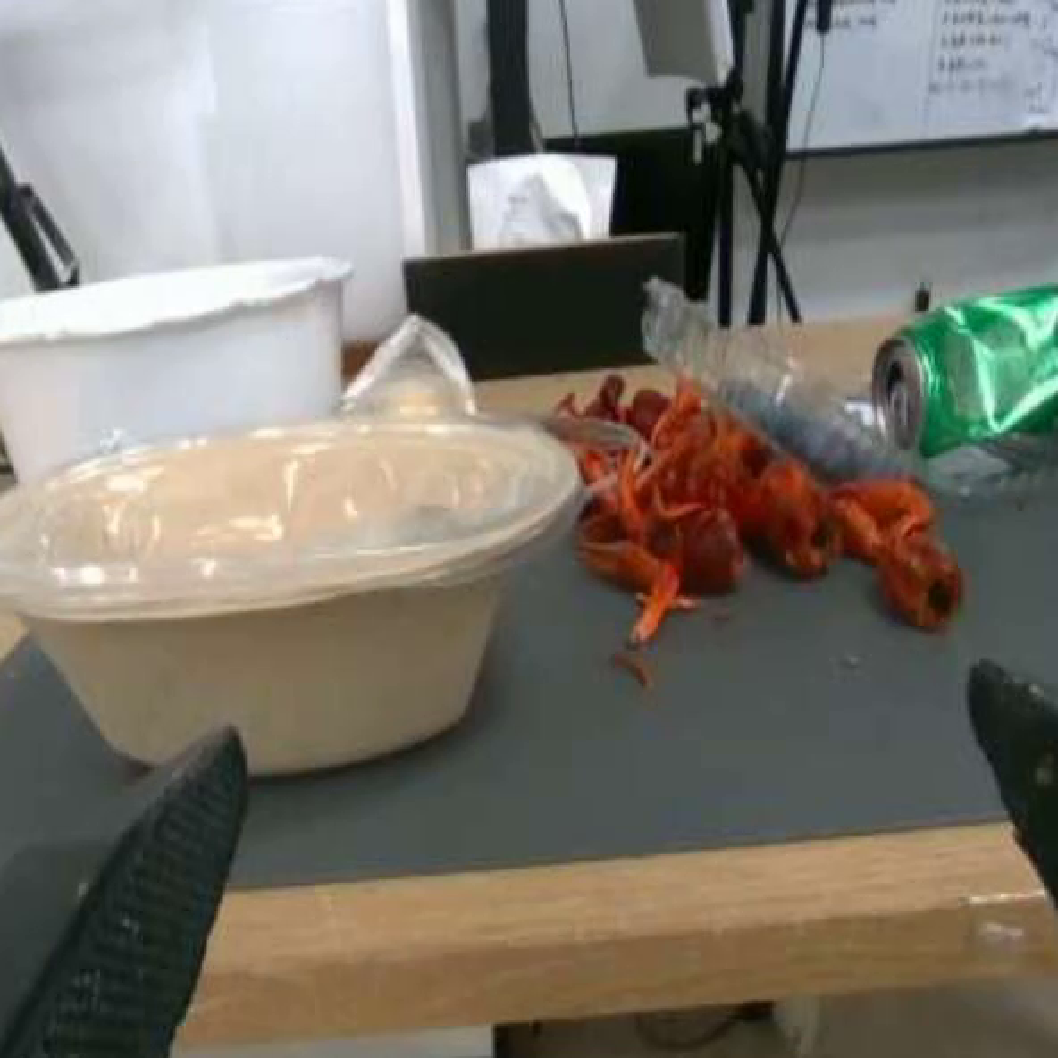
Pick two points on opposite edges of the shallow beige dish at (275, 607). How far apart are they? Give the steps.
True span ≈ 13.0 cm
Endpoints: (251, 436), (298, 769)
Span in pixels = sqrt((298 - 251)^2 + (769 - 436)^2) = 336 px
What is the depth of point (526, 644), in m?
0.358
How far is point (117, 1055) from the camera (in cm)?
8.4
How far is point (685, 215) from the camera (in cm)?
251.6
